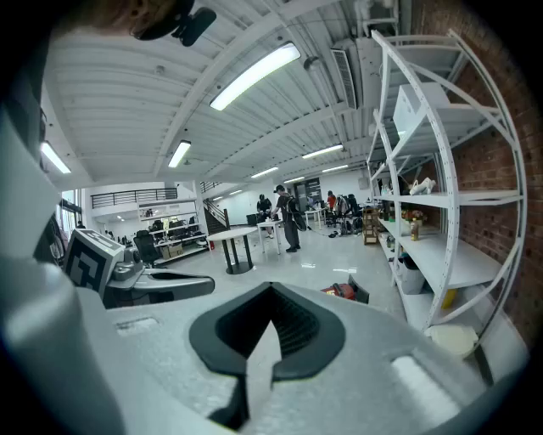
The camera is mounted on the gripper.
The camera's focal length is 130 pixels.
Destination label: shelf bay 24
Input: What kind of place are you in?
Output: A large indoor workshop or office
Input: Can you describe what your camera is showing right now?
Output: A wide fisheye view shows a bright open room with people and tables in the background, white shelves by a brick wall on the right, long ceiling lights, and part of a gripper in the foreground.
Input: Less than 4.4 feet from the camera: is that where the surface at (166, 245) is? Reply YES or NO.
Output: NO.
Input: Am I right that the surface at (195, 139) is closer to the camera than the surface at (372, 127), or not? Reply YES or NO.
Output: NO.
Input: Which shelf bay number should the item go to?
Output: It should go to shelf bay 24.
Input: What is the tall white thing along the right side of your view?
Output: It is a white shelving unit with items on its shelves.
